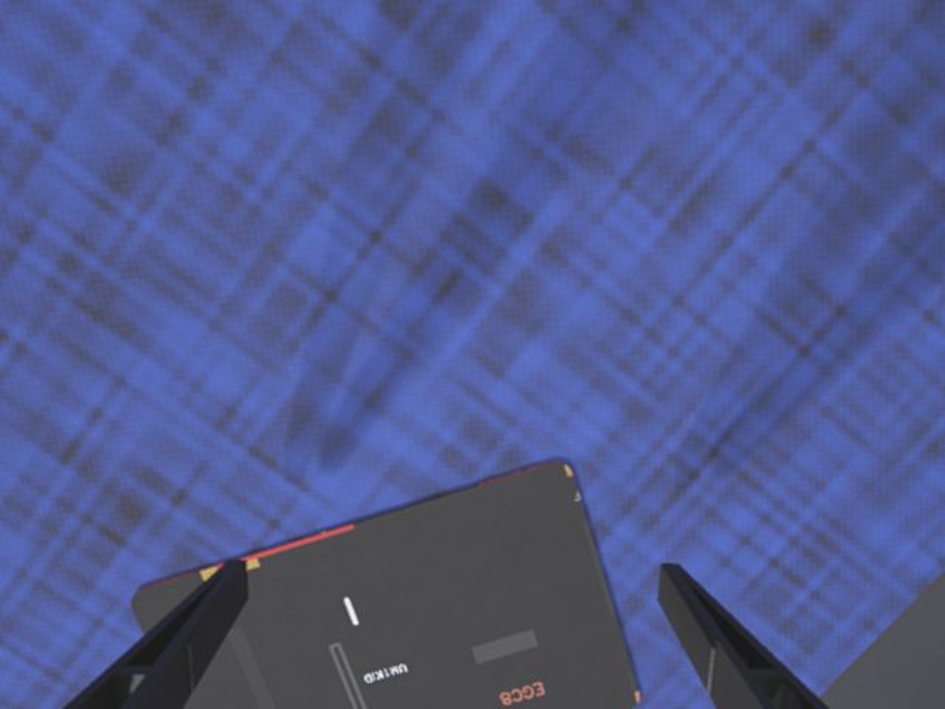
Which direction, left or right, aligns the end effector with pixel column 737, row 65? Right.
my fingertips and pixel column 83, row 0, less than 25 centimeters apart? Yes.
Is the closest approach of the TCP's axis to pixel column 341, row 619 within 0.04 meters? Yes.
